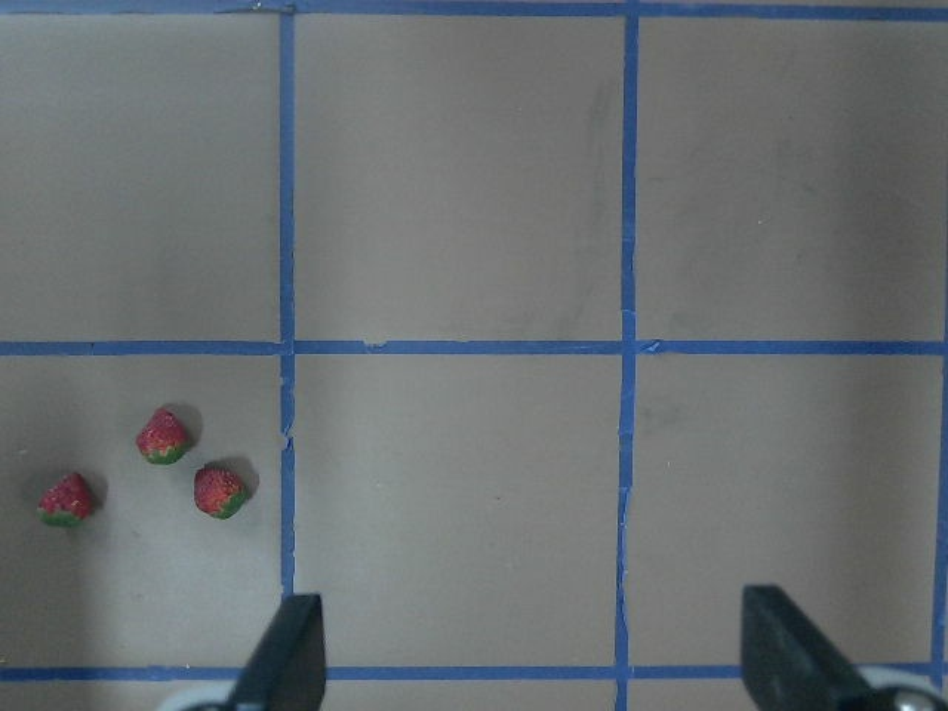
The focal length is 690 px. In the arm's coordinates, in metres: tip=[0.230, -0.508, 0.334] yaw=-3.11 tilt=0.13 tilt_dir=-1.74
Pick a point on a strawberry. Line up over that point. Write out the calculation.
Strawberry: pixel (163, 440)
Spot straight below the gripper: (487, 447)
Error right in the image: about -0.217 m
Error up in the image: about 0.014 m
Image right, in the arm's axes = (cos(yaw), sin(yaw)) = (cos(-3.11), sin(-3.11)) = (-1.000, -0.032)
Image up, in the arm's axes = (-sin(yaw), cos(yaw)) = (0.032, -1.000)
Move = error right * image right + error up * image up = -0.217 * (-1.000, -0.032) + 0.014 * (0.032, -1.000) = (0.217, -0.007) m
Goal = tip + move = (0.230, -0.508) + (0.217, -0.007) = (0.447, -0.515) m
Length of the move = sqrt(0.217^2 + (-0.007)^2) = 0.217 m
Already lined up (within 0.02 m)? 0.217 >= 0.02, so no
